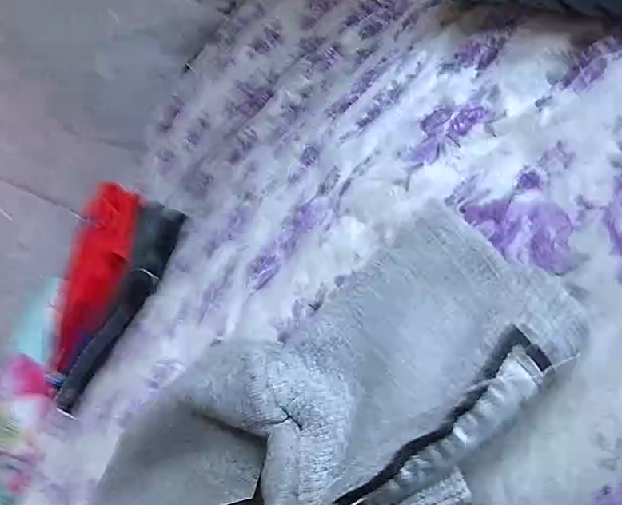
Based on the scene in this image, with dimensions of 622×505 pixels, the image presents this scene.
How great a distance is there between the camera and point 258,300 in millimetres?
247

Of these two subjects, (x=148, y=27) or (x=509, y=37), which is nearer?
(x=509, y=37)

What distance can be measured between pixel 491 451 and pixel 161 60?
78.9 centimetres

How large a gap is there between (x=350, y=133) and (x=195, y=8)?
54.9cm

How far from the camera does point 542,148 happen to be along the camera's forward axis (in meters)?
0.13

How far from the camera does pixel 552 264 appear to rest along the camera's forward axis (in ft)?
0.33

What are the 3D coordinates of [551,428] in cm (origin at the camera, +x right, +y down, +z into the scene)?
(4.3, 3.0, 7.6)

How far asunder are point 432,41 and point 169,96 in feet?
1.88

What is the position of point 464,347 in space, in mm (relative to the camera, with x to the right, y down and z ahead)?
(29, 18, 89)

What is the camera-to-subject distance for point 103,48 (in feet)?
2.33

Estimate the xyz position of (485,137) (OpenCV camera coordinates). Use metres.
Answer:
(0.061, -0.043, 0.166)

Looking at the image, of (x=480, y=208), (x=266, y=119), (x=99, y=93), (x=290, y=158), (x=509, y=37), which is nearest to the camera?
(x=480, y=208)

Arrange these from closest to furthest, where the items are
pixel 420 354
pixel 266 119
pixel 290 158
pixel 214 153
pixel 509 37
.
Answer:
pixel 420 354, pixel 509 37, pixel 290 158, pixel 266 119, pixel 214 153

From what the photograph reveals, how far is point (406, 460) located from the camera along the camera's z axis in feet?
0.27

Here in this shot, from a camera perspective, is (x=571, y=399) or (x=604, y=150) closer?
(x=571, y=399)

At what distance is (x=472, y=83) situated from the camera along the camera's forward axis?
8.08 inches

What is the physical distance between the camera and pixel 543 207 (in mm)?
117

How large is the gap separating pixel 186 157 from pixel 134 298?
254 mm

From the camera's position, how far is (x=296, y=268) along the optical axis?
0.761 ft

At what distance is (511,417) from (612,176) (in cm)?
6.4

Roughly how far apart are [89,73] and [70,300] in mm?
403

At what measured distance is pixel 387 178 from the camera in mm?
209
